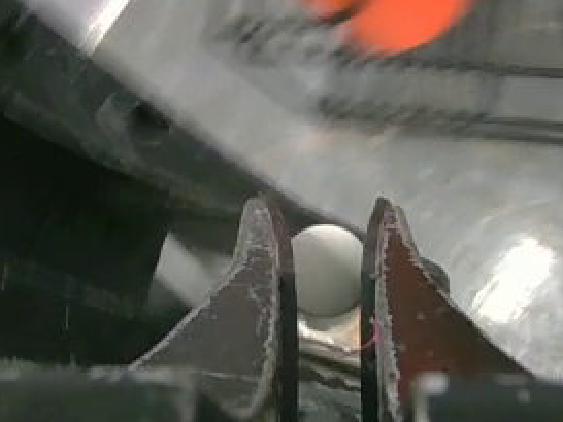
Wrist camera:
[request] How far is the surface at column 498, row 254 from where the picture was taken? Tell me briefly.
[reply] It's 500 mm away.
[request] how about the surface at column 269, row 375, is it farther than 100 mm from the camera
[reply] No
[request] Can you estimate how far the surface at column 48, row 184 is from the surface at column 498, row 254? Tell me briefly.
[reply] Around 373 mm, point to point.
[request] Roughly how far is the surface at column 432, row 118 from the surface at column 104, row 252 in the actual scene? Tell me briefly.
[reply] About 379 mm, straight-line.
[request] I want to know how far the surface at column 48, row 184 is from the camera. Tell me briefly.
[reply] Maybe 178 mm.
